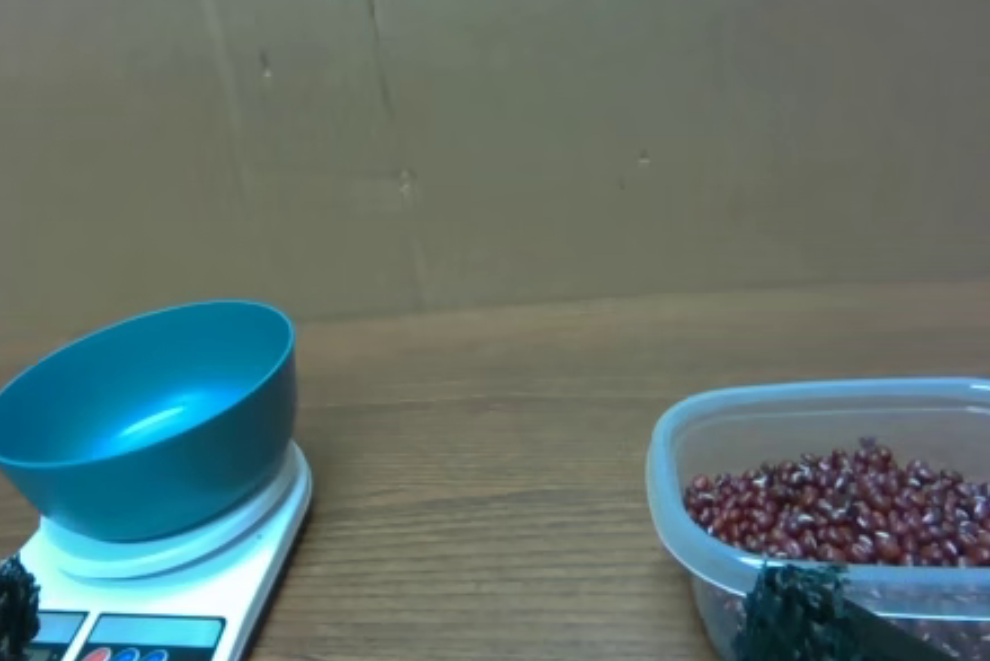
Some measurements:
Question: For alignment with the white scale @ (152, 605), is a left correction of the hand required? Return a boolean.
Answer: true

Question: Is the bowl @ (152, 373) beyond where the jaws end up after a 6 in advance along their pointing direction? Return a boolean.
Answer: true

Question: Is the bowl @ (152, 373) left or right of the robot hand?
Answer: The bowl @ (152, 373) lies to the gripper's left.

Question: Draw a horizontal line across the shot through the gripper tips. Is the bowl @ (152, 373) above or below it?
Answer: The bowl @ (152, 373) appears above the gripper tips in the shot.

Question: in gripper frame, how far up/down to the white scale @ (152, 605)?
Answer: The TCP, moving up or down in the gripper's frame to center on the white scale @ (152, 605), needs to go 7.4 in down.

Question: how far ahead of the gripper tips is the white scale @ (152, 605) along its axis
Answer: Along where the gripper points, the separation between its tips and the white scale @ (152, 605) is 7.4 in.

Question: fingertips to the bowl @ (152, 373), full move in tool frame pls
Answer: The hand-frame displacement from the fingertips to the bowl @ (152, 373) is 6.1 in left, 5.7 in down and 13.4 in forward.

